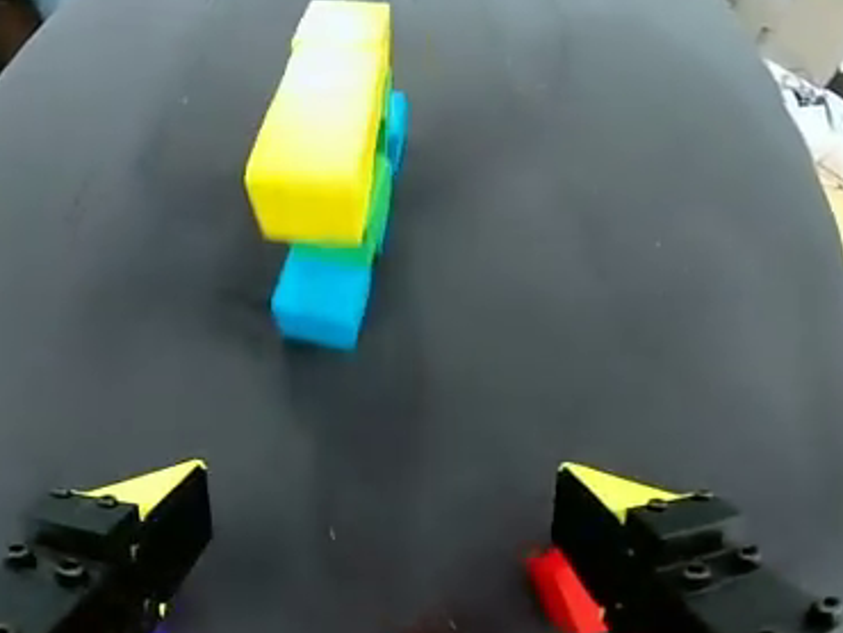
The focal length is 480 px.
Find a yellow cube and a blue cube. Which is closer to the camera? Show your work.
Yellow cube: pixel (308, 165), depth ≈ 12.1 cm
Blue cube: pixel (320, 301), depth ≈ 17.0 cm
Compare the depths: 12.1 < 17.0
Closer: yellow cube
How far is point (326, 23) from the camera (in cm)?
14.9
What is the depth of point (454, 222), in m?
0.22
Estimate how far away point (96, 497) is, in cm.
7.4
